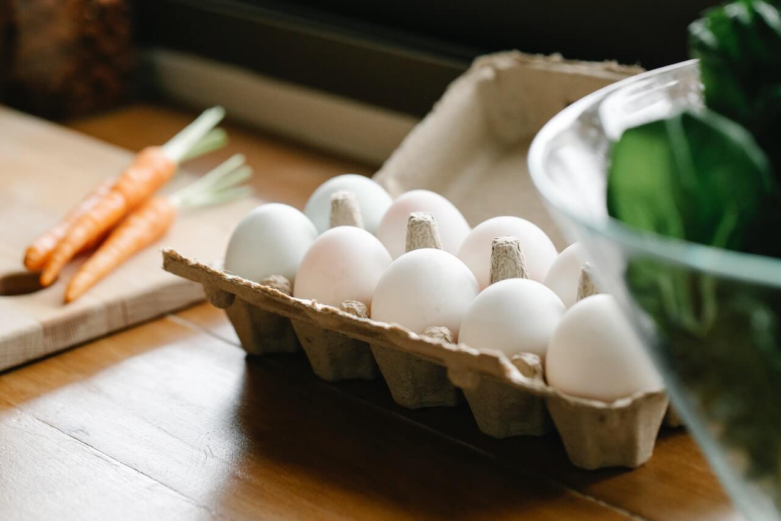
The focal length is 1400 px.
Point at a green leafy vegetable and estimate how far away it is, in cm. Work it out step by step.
Position in the image: (692, 181)
Edges: (611, 163), (773, 198)
Apparent span = √((773 - 611)² + (198 - 163)²) = 166 px
Physical span ≈ 5.8 cm
Depth = focal length · physical span / apparent span = 1400 · 5.8 / 166 = 48.9 cm
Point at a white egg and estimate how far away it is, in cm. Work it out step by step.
Position in the image: (598, 353)
Edges: (561, 322), (651, 390)
Apparent span = √((651 - 561)² + (390 - 322)²) = 113 px
Physical span ≈ 4.7 cm
Depth = focal length · physical span / apparent span = 1400 · 4.7 / 113 = 58.2 cm
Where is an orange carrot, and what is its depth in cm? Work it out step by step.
Position in the image: (136, 187)
Edges: (41, 275), (223, 110)
Apparent span = √((223 - 41)² + (275 - 110)²) = 246 px
Physical span ≈ 15.6 cm
Depth = focal length · physical span / apparent span = 1400 · 15.6 / 246 = 88.8 cm
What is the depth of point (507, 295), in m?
0.60
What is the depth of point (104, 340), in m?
0.74
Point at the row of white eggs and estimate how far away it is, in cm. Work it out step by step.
Position in the image: (446, 284)
Edges: (247, 215), (659, 381)
Apparent span = √((659 - 247)² + (381 - 215)²) = 444 px
Physical span ≈ 20.2 cm
Depth = focal length · physical span / apparent span = 1400 · 20.2 / 444 = 63.7 cm
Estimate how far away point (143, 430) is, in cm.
64.8
